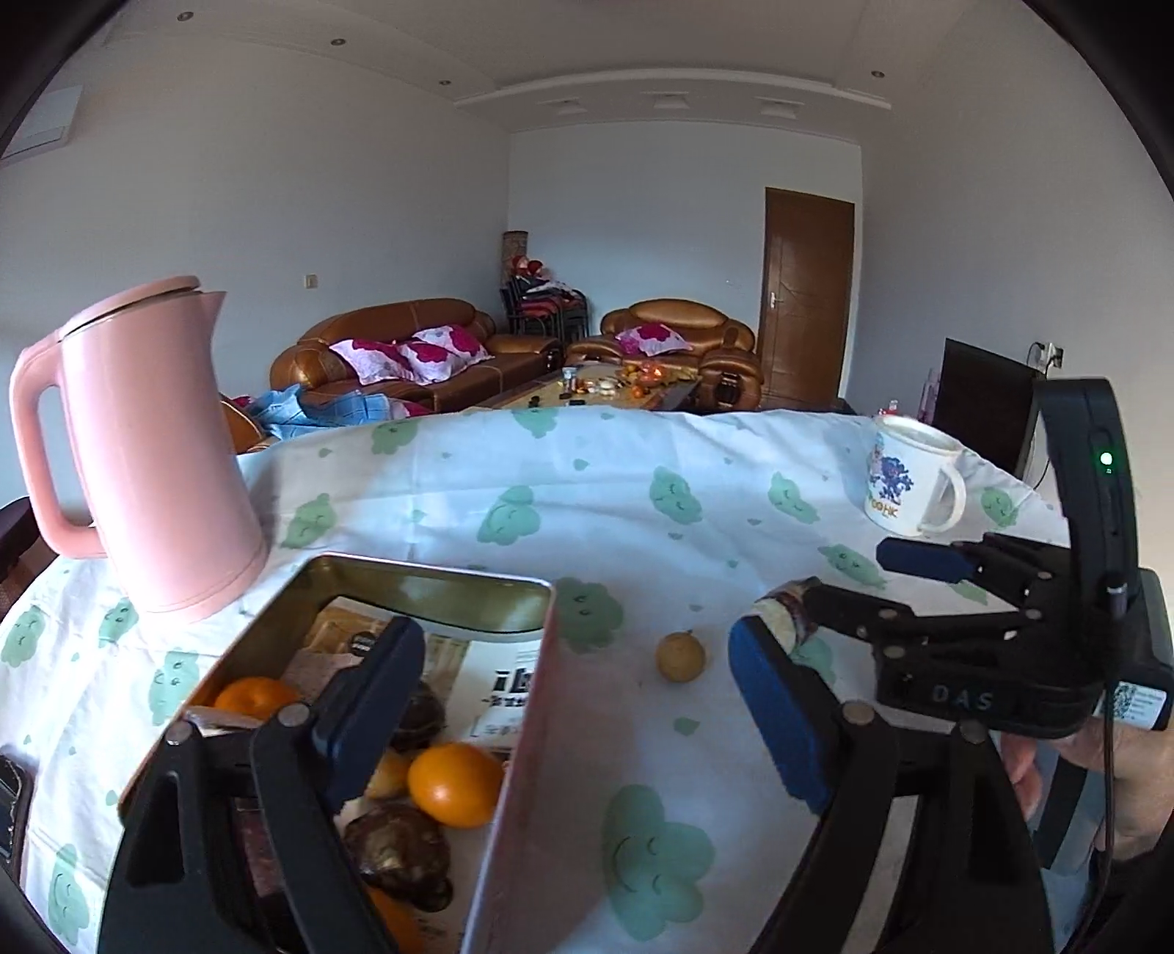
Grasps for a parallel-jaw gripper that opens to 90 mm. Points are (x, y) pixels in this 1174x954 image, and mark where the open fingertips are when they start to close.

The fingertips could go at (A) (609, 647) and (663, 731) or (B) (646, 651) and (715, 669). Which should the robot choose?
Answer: B

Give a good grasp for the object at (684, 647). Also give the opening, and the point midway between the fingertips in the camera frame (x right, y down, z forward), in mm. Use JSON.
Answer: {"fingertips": [[635, 657], [722, 676]], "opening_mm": 48, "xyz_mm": [55, 87, 221]}

